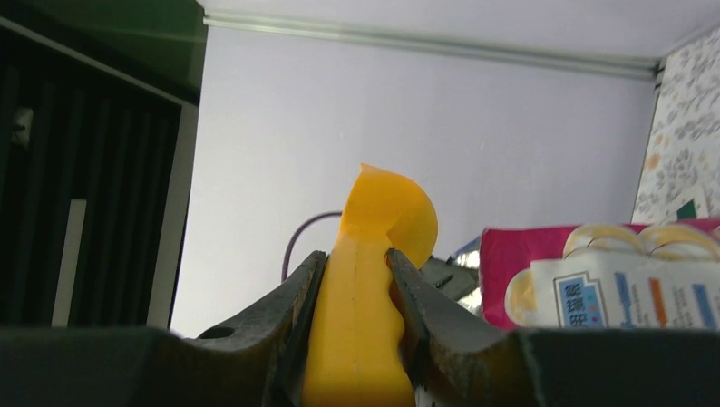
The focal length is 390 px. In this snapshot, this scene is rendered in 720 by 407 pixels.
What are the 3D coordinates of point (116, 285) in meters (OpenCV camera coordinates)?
(-1.366, 0.458, 2.172)

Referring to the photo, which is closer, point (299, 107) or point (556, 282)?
point (556, 282)

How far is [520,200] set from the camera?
81.5 centimetres

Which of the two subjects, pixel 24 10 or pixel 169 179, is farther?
pixel 169 179

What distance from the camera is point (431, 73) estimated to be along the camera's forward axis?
0.84m

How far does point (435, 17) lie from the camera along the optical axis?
73.5 cm

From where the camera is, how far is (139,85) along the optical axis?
2.02 metres

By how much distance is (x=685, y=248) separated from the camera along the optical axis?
28.8cm

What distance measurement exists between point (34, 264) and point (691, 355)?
91.22 inches

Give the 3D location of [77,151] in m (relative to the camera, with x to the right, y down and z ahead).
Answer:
(-1.358, -0.248, 1.868)

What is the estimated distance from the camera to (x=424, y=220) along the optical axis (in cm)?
18.5

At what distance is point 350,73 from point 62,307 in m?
1.93

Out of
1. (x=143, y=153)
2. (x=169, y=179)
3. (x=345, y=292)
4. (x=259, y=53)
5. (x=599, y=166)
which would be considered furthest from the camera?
(x=169, y=179)

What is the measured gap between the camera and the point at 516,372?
0.04m

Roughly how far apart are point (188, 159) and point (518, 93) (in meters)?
2.08

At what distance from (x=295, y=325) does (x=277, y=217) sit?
2.752ft

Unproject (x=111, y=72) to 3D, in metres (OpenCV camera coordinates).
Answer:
(-1.179, -0.622, 1.845)

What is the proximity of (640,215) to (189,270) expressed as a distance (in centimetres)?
94.6

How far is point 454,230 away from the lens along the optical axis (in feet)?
2.75

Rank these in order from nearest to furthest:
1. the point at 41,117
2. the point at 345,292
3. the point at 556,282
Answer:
the point at 345,292 → the point at 556,282 → the point at 41,117

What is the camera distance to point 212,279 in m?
0.93

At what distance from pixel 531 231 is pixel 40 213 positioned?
2162mm

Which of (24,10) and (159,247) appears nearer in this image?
(24,10)
